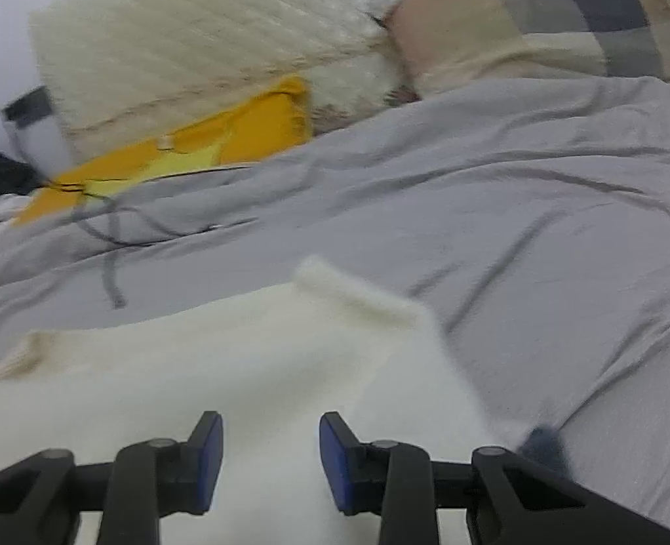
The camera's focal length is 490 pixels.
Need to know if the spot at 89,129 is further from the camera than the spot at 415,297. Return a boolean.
true
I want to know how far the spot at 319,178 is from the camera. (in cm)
roughly 67.1 centimetres
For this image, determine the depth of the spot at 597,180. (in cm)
roughly 49.6 centimetres
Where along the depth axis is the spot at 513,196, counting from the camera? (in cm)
roughly 51.5 centimetres
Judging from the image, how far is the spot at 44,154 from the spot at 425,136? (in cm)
roughly 112.7 centimetres
